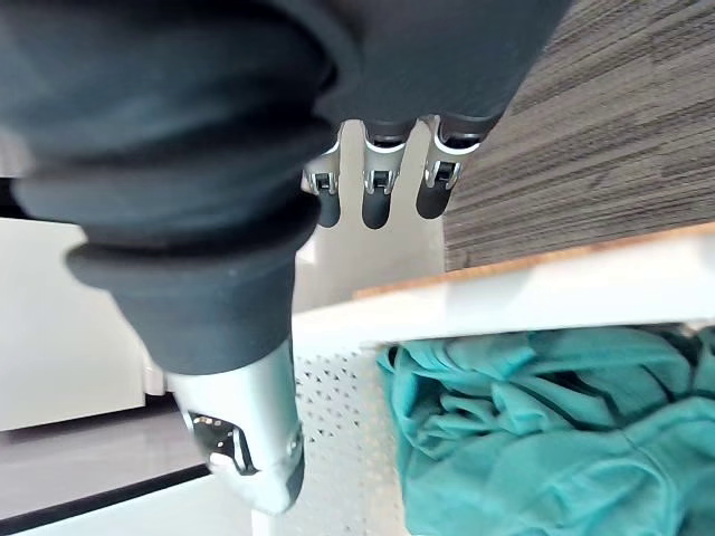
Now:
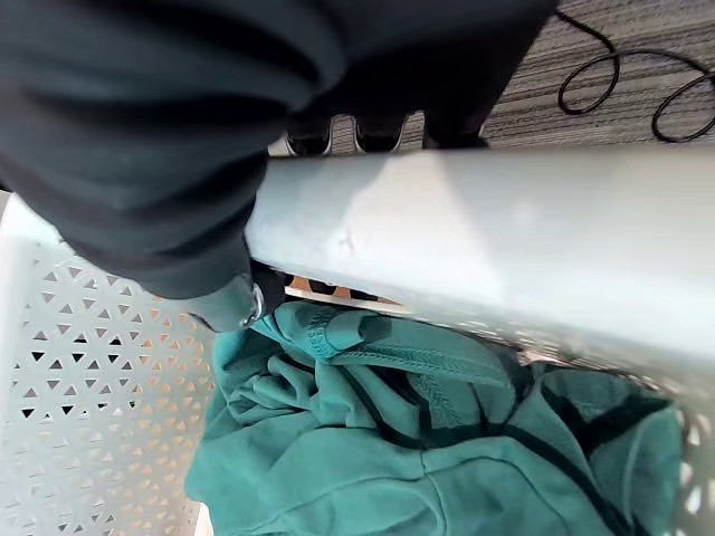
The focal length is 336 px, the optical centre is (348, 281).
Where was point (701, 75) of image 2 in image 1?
out of view
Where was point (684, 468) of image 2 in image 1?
out of view
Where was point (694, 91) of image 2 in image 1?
out of view
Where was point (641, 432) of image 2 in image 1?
out of view
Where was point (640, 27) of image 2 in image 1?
out of view
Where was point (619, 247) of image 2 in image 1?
out of view
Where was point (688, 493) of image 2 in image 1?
out of view
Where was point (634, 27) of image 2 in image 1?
out of view
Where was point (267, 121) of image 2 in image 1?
on the gripper
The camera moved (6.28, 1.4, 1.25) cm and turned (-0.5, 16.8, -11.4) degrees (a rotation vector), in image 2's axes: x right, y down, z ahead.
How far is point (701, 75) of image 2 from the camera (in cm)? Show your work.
Match in image 1: out of view, so can't triangulate
Estimated depth ~ 43.1 cm
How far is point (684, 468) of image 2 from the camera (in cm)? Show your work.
Match in image 1: out of view, so can't triangulate
Estimated depth ~ 9.6 cm
